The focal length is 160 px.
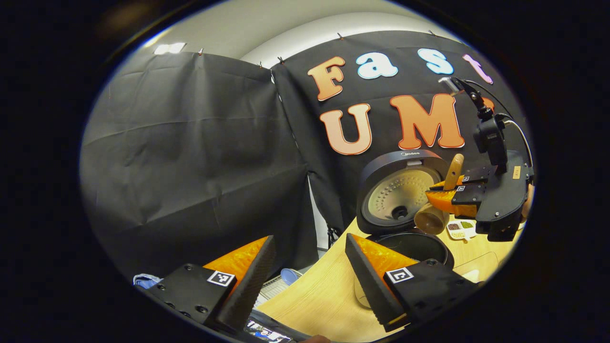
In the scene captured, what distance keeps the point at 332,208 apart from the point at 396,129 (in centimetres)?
78.6

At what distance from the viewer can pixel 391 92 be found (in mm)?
578

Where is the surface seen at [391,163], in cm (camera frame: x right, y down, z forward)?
(15.4, -2.4, 24.5)

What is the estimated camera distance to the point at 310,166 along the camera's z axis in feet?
3.648

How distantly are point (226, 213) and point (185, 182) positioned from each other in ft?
0.743

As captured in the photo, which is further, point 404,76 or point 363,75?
point 363,75

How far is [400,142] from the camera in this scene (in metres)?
0.639

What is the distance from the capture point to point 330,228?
48.54 inches

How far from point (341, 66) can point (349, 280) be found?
3.912 ft

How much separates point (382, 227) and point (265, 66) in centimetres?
146.3

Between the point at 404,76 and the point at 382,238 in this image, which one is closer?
the point at 382,238

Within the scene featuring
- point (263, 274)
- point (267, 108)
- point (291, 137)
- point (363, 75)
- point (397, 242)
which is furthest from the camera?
point (291, 137)

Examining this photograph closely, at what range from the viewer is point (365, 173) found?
11.51 inches

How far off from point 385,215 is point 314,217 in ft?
3.258

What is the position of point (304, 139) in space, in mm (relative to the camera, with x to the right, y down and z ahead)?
(-13, -283, 1058)

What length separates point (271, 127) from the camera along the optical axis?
2.945 ft

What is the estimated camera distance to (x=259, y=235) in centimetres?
71.7

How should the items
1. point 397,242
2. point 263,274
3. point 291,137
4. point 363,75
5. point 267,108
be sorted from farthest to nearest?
1. point 291,137
2. point 267,108
3. point 363,75
4. point 397,242
5. point 263,274

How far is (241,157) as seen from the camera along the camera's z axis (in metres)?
0.674

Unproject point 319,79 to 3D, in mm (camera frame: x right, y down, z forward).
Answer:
(89, -715, 821)

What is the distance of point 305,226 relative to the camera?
1.150m

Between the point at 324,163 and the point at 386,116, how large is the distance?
55.2cm
